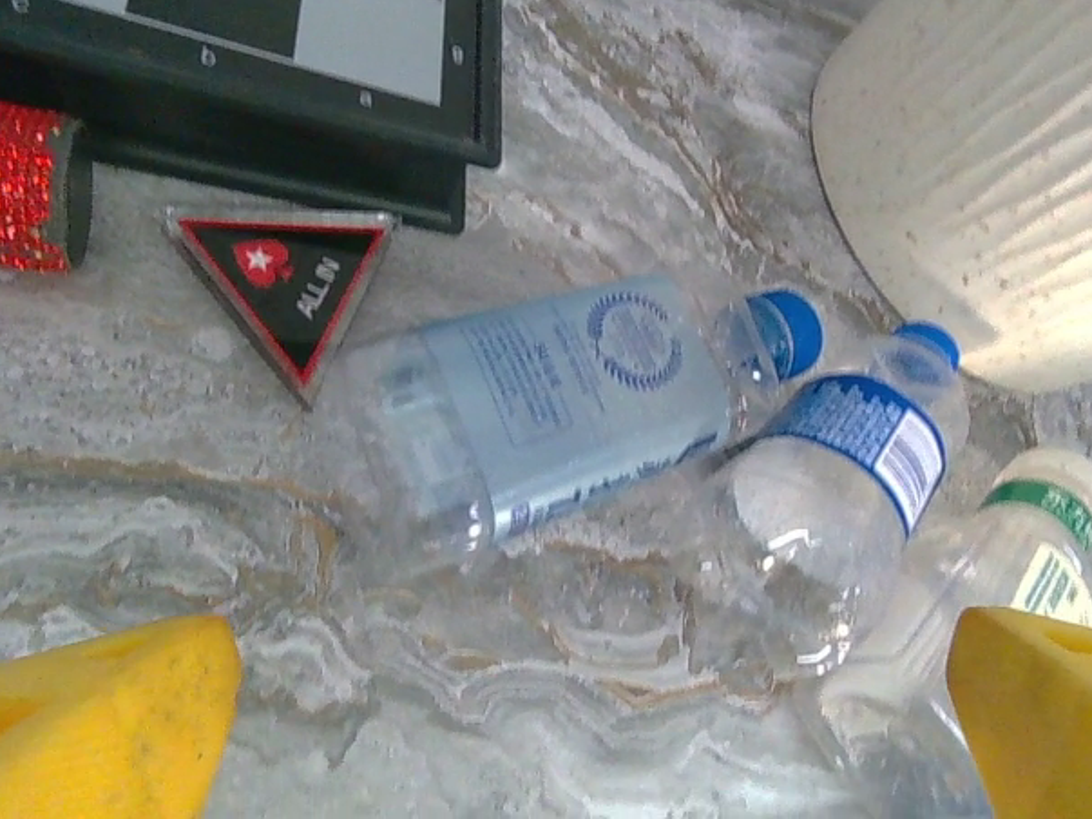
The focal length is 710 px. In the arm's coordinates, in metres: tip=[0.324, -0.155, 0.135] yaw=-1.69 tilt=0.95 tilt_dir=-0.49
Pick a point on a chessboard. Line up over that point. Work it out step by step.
Chessboard: pixel (326, 77)
Going straight down, the gripper lands at: (395, 674)
Error right in the image ≈ -0.044 m
Error up in the image ≈ 0.150 m
Image right, in the arm's axes = (cos(yaw), sin(yaw)) = (cos(-1.69), sin(-1.69)) = (-0.119, -0.993)
Image up, in the arm's axes = (-sin(yaw), cos(yaw)) = (0.993, -0.119)
Move = error right × image right + error up × image up = -0.044 × (-0.119, -0.993) + 0.150 × (0.993, -0.119) = (0.154, 0.026) m
New position = tip + move = (0.324, -0.155) + (0.154, 0.026) = (0.478, -0.129) m
Length of the move = √(0.154² + 0.026²) = 0.156 m
Lined up already (within 0.02 m)? 0.156 ≥ 0.02, so no
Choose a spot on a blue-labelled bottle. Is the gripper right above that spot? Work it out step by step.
Blue-labelled bottle: pixel (500, 419)
Going straight down, the gripper lands at: (395, 674)
Error right in the image ≈ 0.007 m
Error up in the image ≈ 0.053 m
Image right, in the arm's axes = (cos(yaw), sin(yaw)) = (cos(-1.69), sin(-1.69)) = (-0.119, -0.993)
Image up, in the arm's axes = (-sin(yaw), cos(yaw)) = (0.993, -0.119)
Move = error right × image right + error up × image up = 0.007 × (-0.119, -0.993) + 0.053 × (0.993, -0.119) = (0.052, -0.013) m
New position = tip + move = (0.324, -0.155) + (0.052, -0.013) = (0.376, -0.168) m
Length of the move = √(0.052² + (-0.013)²) = 0.054 m
Lined up (within 0.02 m)? 0.054 ≥ 0.02, so no
